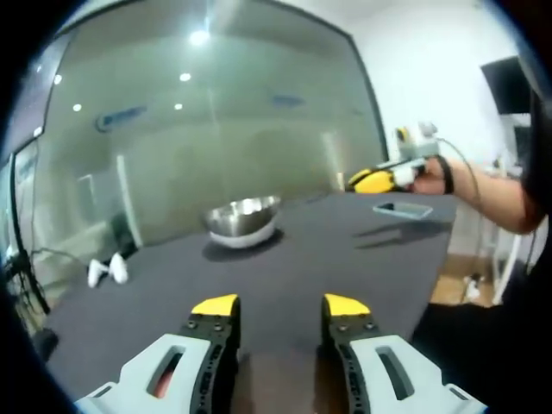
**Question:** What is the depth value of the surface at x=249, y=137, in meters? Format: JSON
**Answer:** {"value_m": 0.747}

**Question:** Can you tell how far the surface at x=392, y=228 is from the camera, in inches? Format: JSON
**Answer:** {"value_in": 13.3}

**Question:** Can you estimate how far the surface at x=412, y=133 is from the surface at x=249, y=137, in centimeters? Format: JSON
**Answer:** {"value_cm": 65.6}

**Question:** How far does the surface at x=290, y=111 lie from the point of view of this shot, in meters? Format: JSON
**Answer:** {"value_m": 0.835}

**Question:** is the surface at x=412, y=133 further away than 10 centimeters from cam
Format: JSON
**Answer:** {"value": true}

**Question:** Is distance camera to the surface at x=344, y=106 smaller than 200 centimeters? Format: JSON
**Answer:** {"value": true}

